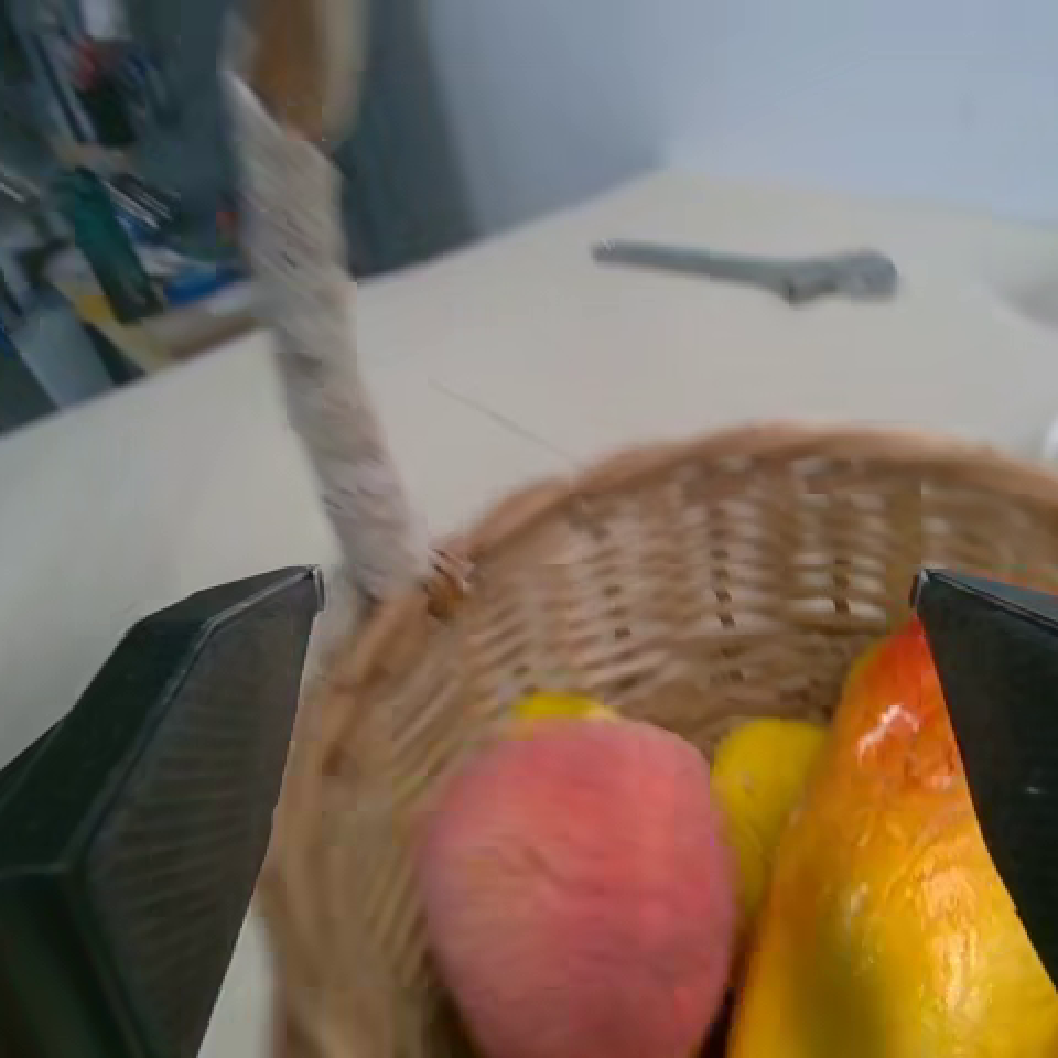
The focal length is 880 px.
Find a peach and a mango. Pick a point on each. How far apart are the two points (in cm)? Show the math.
Peach: at (576, 895), depth ≈ 15.1 cm
Mango: at (887, 880), depth ≈ 15.3 cm
Difference across the image ≈ 5.5 cm
Depth difference = 15.3 − 15.1 = 0.2 cm
Distance = √(difference across the image² + depth difference²) = √(5.5² + 0.2²) = 5.5 cm
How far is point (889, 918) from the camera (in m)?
0.15
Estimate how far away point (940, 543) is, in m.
0.24
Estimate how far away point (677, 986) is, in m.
0.15
